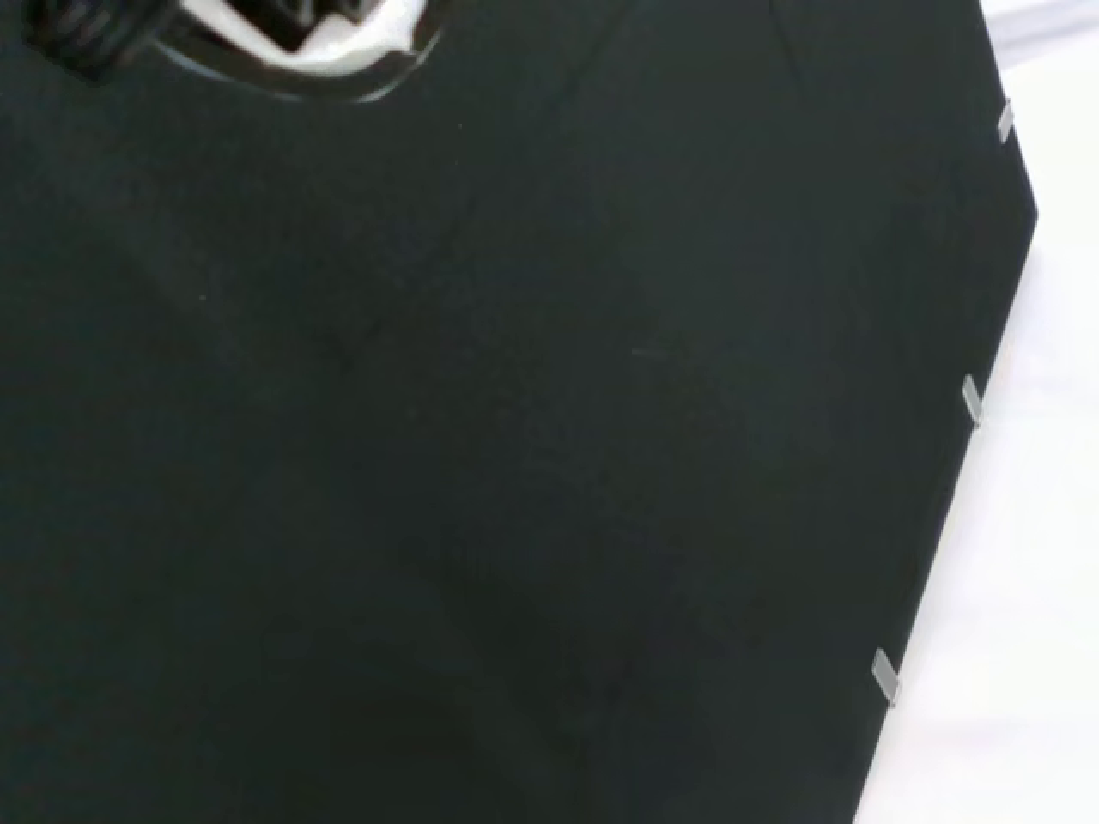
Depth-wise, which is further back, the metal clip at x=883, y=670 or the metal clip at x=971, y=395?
the metal clip at x=971, y=395

